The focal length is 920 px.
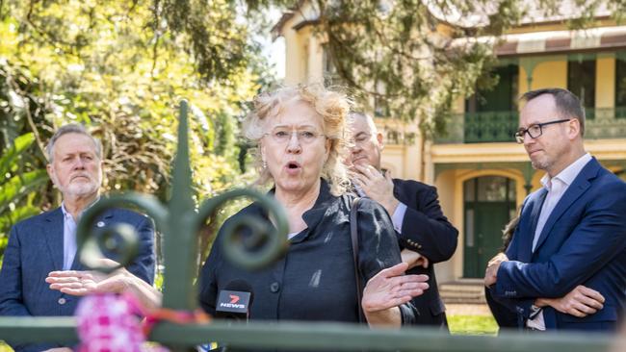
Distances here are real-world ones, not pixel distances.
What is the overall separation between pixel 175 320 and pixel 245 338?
13cm

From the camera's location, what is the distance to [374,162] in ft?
16.1

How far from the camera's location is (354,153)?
4867 mm

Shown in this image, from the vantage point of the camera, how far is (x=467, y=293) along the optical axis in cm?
2781

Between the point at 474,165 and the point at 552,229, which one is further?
the point at 474,165

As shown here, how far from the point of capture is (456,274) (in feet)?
98.3

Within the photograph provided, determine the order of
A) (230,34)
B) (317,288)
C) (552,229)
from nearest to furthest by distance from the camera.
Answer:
(317,288) → (552,229) → (230,34)

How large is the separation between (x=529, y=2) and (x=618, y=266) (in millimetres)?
7012

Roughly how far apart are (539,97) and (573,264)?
81 centimetres

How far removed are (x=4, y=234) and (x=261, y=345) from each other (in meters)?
9.23

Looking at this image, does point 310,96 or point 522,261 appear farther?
point 522,261

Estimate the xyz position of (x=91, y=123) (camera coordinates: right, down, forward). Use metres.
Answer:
(-3.02, -0.72, 12.49)

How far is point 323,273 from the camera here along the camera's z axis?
3096mm

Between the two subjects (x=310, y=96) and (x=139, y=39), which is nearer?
(x=310, y=96)

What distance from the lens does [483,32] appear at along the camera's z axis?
10.8 metres

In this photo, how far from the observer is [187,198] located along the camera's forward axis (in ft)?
4.73

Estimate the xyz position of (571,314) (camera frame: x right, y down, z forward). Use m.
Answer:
(1.13, 0.61, 3.99)

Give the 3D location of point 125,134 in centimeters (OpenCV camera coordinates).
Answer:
(-267, -60, 1309)

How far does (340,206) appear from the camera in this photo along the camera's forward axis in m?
3.32

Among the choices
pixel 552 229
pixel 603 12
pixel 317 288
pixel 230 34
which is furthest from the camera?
pixel 603 12

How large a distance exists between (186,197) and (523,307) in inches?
117

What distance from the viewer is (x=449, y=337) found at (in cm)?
124

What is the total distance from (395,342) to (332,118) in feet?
7.38
